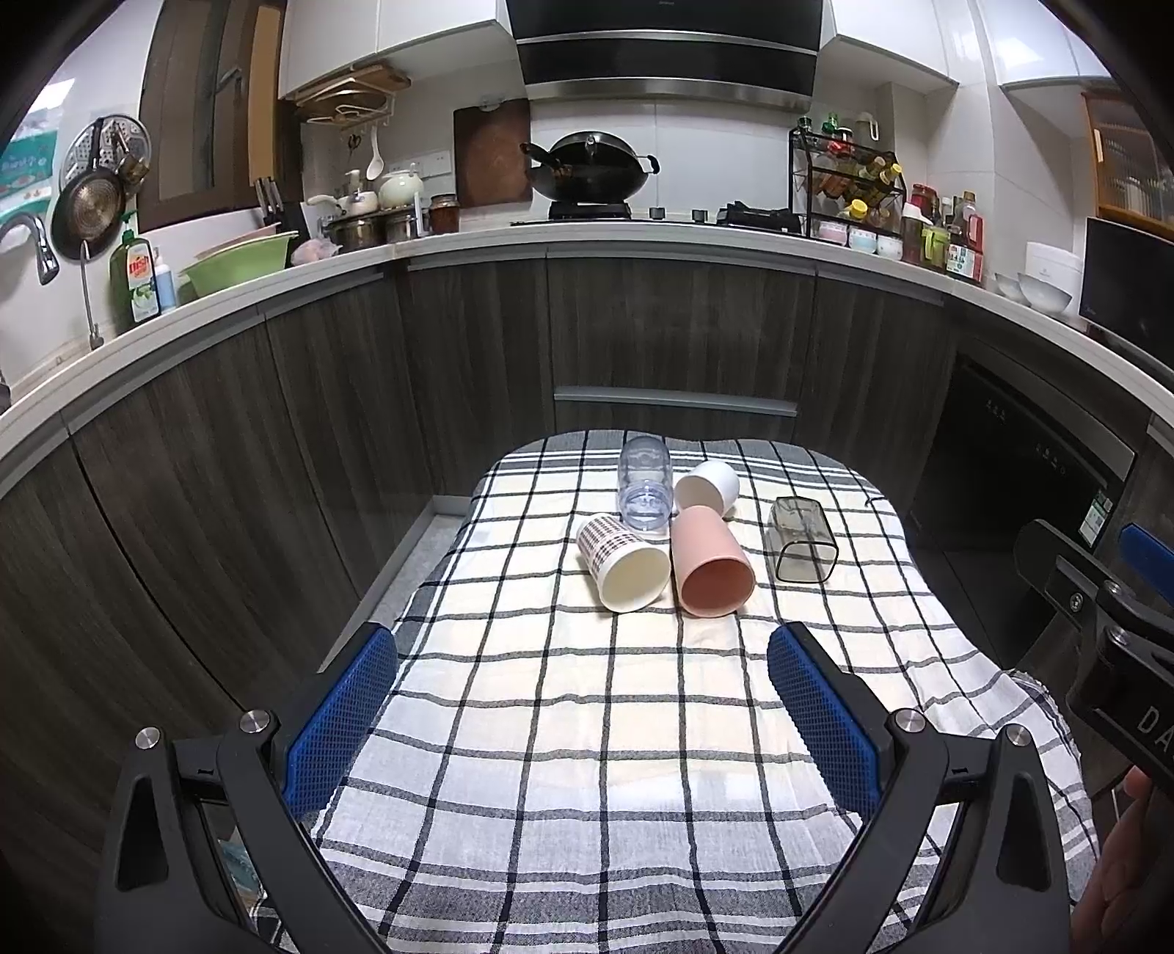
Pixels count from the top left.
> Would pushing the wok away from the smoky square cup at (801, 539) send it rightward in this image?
no
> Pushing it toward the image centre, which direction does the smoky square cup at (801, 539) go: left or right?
left
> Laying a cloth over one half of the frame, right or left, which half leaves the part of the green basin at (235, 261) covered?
left
